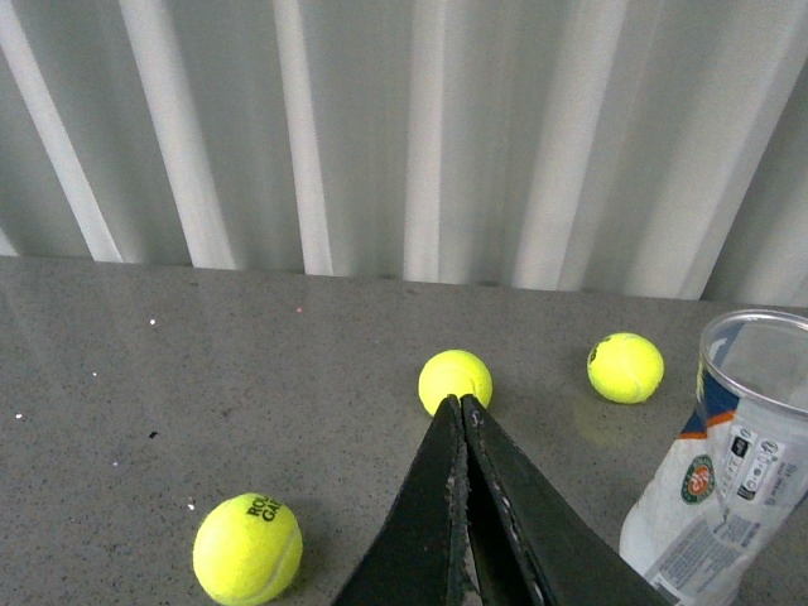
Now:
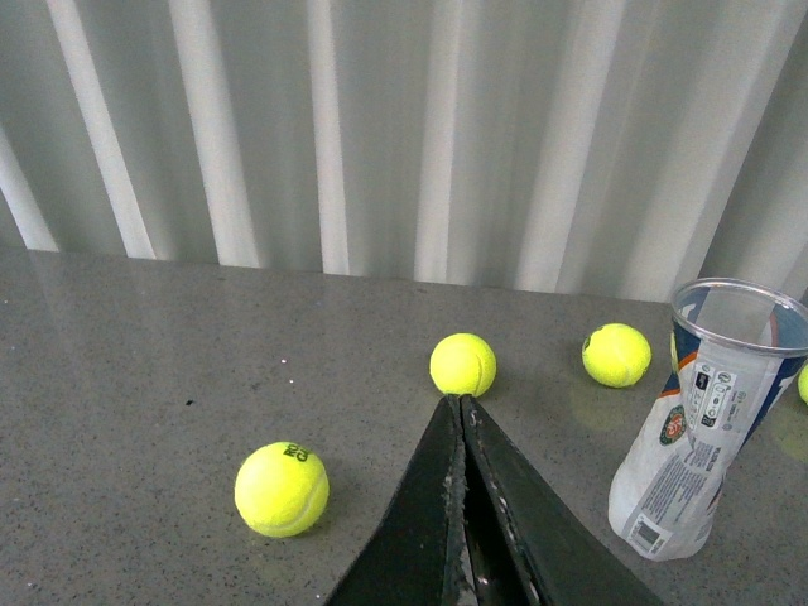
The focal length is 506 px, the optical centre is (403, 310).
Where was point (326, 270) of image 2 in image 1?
[308, 271]
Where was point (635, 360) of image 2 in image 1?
[647, 376]
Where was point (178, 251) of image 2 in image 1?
[147, 253]
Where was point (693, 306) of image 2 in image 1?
[724, 341]
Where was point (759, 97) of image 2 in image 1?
[788, 73]
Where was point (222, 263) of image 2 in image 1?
[196, 265]
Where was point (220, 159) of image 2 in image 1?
[185, 154]
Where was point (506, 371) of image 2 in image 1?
[504, 387]
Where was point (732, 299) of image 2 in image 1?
[771, 335]
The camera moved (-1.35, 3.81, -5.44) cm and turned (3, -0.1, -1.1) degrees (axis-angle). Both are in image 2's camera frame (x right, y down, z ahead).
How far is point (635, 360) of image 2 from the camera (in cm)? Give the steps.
Match in image 1: (647, 376)
Lens distortion: small
Without the rotation = (647, 376) rotated by (-3, 0.1, 1.1) degrees = (649, 408)
Parallax in y = 408 - 360 = 48 px
Pixels from centre = 408 - 310 = 98 px
Depth = (focal length * move down - pixels from centre * move ahead) / parallax = (506 * 3.81 - 98 * (-5.44)) / 48 = (1927.86 - (-533.12)) / 48 = 2460.98 / 48 = 51.3 cm
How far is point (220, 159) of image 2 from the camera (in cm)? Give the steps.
Match in image 1: (185, 154)
Lens distortion: small
Without the rotation = (185, 154) rotated by (-3, 0.1, 1.1) degrees = (192, 179)
Parallax in x = 192 - 220 = -28 px
Pixels from centre = 192 - 403 = -211 px
Depth = (focal length * move right - pixels from centre * move ahead) / parallax = (506 * (-1.35) - (-211) * (-5.44)) / (-28) = (-683.1 - 1147.84) / (-28) = -1830.94 / (-28) = 65.4 cm
